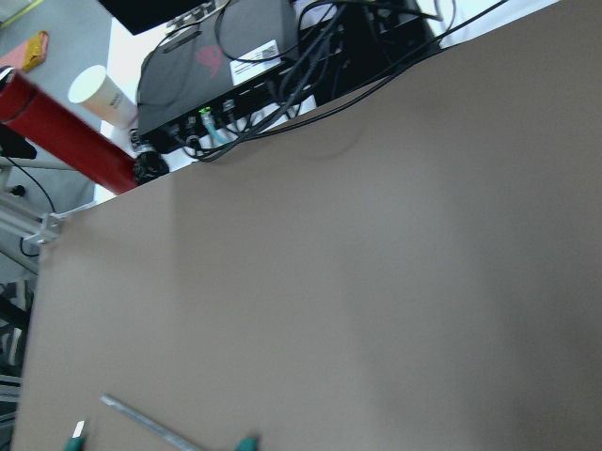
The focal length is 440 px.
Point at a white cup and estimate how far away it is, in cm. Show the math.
Position in the image: (92, 89)
Opposite edges: (79, 74), (122, 127)
Span in the image = sqrt((122 - 79)^2 + (127 - 74)^2) = 68 px
Actual span: about 12.5 cm
Distance from the camera = focal length * actual span / span in the image = 440 * 12.5 / 68 = 80.9 cm
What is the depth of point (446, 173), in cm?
42.1
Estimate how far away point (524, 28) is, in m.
0.47
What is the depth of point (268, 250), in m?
0.46
